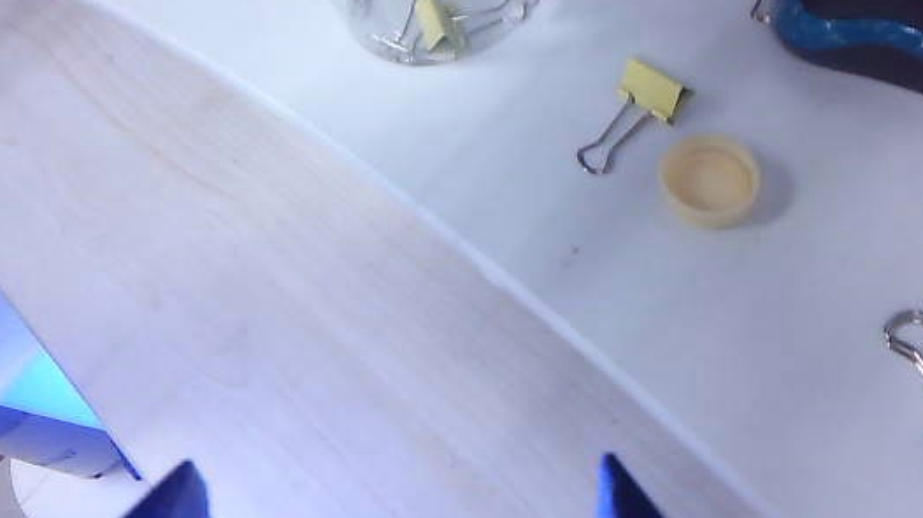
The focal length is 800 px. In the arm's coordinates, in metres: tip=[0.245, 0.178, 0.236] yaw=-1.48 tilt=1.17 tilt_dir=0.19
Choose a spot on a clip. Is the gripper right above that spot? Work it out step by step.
Clip: pixel (644, 88)
Going straight down, the gripper lands: below the image
Offset right in the image ≈ 0.034 m
Offset up in the image ≈ 0.175 m
Image right, in the arm's axes = (cos(yaw), sin(yaw)) = (cos(-1.48), sin(-1.48)) = (0.091, -0.996)
Image up, in the arm's axes = (-sin(yaw), cos(yaw)) = (0.996, 0.091)
Move = offset right × image right + offset up × image up = 0.034 × (0.091, -0.996) + 0.175 × (0.996, 0.091) = (0.177, -0.018) m
New position = tip + move = (0.245, 0.178) + (0.177, -0.018) = (0.422, 0.160) m
Length of the move = √(0.177² + (-0.018)²) = 0.178 m
Lined up (within 0.02 m)? 0.178 ≥ 0.02, so no
